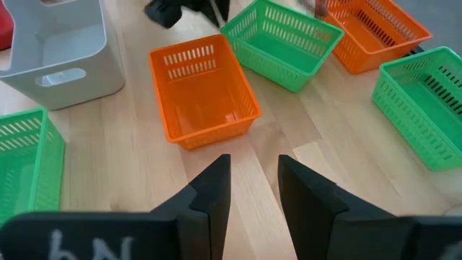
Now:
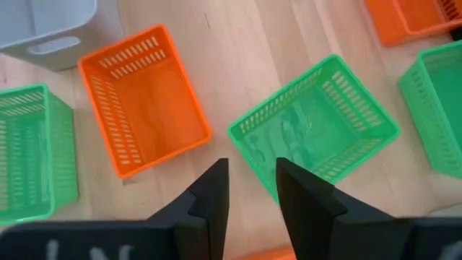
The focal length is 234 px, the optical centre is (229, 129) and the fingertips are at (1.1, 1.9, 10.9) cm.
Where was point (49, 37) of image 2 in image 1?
[58, 66]
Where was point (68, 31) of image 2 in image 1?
[76, 62]
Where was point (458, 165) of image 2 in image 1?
[456, 157]
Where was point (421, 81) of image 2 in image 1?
[391, 87]
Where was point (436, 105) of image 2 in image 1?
[411, 104]
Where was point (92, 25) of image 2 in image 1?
[100, 57]
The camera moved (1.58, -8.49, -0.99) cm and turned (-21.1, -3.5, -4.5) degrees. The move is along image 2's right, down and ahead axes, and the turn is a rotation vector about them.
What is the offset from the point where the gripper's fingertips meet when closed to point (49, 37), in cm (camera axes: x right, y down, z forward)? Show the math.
In image 1: (58, 66)
Lens distortion: small
Corrected for the turn = (58, 66) rotated by (21.1, 3.5, 4.5) degrees = (57, -52)
Shift in y = -52 − 37 = -89 px
Pixels from centre = -52 − 129 = -181 px
Depth = (focal length × move down − pixels from centre × move ahead) ÷ shift = (234 × (-8.49) − (-181) × (-0.99)) ÷ (-89) = (-1986.66 − 179.19) ÷ (-89) = -2165.85 ÷ (-89) = 24.3 cm
Right of the camera ≈ -18.9 cm
Down from the camera ≈ -9.7 cm
Offset = (right, down, depth) − fingertips = (-18.9, -9.7, 24.3) − (1.1, 1.9, 10.9) = (-20.0, -11.6, 13.4) cm
Between the fingers? no
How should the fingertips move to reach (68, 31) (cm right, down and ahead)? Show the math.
In image 1: (76, 62)
Lens distortion: small
Corrected for the turn = (76, 62) rotated by (21.1, 3.5, 4.5) degrees = (77, -57)
Shift in y = -57 − 31 = -88 px
Pixels from centre = -57 − 129 = -186 px
Depth = (focal length × move down − pixels from centre × move ahead) ÷ shift = (234 × (-8.49) − (-186) × (-0.99)) ÷ (-88) = (-1986.66 − 184.14) ÷ (-88) = -2170.8 ÷ (-88) = 24.7 cm
Right of the camera ≈ -17.3 cm
Down from the camera ≈ -10.5 cm
Offset = (right, down, depth) − fingertips = (-17.3, -10.5, 24.7) − (1.1, 1.9, 10.9) = (-18.4, -12.4, 13.8) cm
Between the fingers? no
